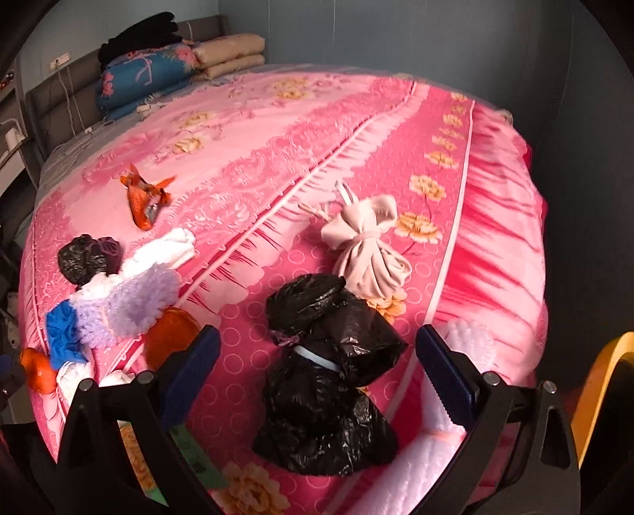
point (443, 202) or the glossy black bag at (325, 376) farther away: Point (443, 202)
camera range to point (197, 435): 11.3 cm
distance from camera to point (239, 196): 27.8 cm
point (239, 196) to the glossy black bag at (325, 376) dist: 23.1 cm
